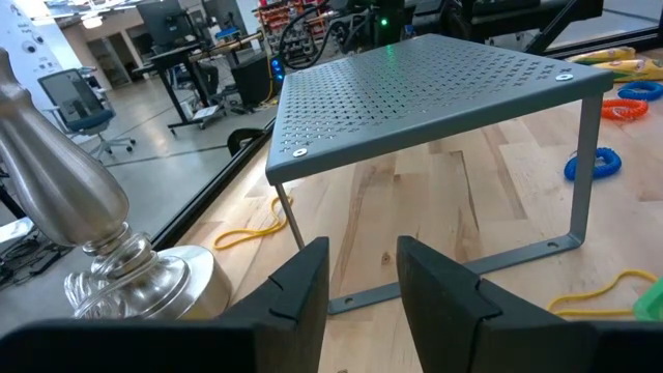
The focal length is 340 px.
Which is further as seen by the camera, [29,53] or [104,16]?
[104,16]

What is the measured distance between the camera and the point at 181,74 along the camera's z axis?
4484mm

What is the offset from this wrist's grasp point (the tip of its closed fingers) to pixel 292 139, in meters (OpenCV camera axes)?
(-0.038, -0.053, 0.118)

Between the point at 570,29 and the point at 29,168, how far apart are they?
0.934m

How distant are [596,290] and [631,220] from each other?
0.089m

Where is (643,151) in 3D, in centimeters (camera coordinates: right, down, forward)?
(31.9, -3.9, 34.2)

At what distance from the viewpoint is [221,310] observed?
0.298 meters

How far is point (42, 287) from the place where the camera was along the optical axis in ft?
7.146

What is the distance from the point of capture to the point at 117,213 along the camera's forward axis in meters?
0.253

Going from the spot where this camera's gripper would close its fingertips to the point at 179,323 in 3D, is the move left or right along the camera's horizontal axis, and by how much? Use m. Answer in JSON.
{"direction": "left", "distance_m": 0.026}

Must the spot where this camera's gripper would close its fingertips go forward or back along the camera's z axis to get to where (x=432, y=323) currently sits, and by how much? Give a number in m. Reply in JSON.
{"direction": "back", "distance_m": 0.031}

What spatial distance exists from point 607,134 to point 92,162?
0.518 m

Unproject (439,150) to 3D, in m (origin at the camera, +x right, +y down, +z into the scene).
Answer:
(0.142, -0.052, 0.453)

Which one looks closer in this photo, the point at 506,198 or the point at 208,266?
the point at 208,266

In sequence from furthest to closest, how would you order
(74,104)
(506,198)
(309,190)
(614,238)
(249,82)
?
(249,82) → (74,104) → (309,190) → (506,198) → (614,238)

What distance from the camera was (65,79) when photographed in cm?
345.9

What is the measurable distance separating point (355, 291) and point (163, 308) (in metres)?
0.158

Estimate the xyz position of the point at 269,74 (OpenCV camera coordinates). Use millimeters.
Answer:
(-894, -1596, 4634)

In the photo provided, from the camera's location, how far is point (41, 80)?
3.380 metres

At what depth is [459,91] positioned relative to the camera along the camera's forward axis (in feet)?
0.726

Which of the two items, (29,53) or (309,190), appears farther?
(29,53)

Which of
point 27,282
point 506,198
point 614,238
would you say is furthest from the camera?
point 27,282

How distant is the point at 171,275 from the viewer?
29.0cm

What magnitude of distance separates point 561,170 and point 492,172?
6.7cm

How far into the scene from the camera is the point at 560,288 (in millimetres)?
236

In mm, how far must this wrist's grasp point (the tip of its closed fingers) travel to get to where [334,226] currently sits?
263

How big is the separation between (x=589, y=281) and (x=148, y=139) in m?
5.201
